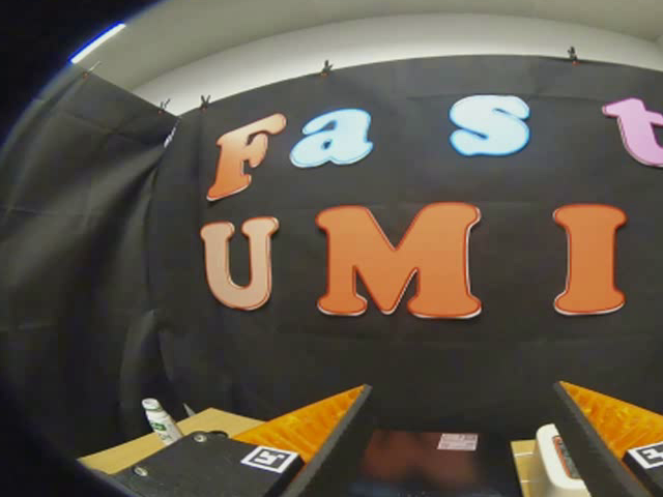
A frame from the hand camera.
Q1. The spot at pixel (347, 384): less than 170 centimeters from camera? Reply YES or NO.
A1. YES.

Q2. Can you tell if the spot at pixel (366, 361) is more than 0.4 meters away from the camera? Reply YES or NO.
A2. YES.

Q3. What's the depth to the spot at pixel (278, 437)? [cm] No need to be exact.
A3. ~10 centimeters.

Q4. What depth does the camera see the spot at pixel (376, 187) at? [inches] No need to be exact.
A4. ~30 inches.

